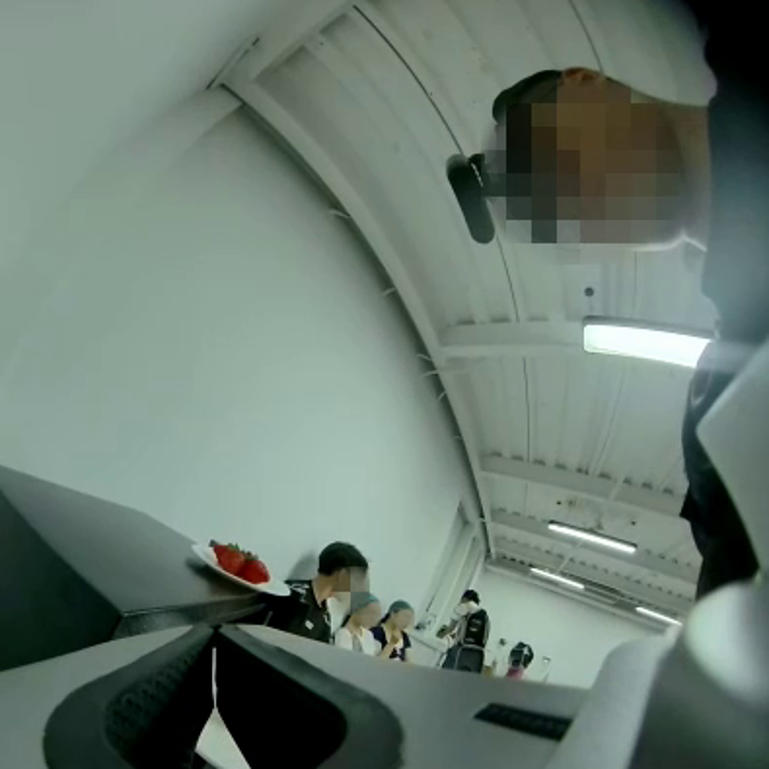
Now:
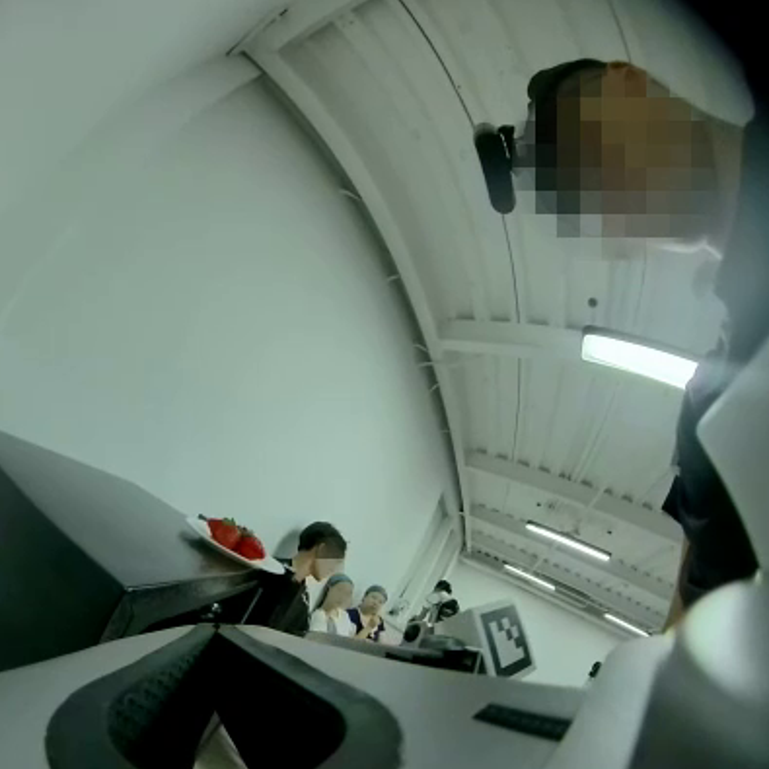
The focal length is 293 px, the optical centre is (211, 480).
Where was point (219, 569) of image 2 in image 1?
[223, 593]
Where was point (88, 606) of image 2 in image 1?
[89, 632]
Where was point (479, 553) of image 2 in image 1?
[504, 559]
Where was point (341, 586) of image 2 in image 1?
[370, 608]
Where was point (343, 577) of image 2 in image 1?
[370, 597]
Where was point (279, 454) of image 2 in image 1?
[289, 475]
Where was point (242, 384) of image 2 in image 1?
[247, 409]
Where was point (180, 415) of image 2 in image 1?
[188, 444]
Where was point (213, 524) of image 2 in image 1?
[219, 550]
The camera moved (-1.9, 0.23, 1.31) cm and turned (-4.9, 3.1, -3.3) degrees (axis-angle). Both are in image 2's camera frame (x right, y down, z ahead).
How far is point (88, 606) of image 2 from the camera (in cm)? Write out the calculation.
Same point in image 1: (89, 632)
Lens distortion: too large to triangulate
Depth by eye: about 14.1 cm
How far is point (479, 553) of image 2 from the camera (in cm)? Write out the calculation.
Same point in image 1: (504, 559)
Lens distortion: too large to triangulate
Depth by eye: about 383.1 cm
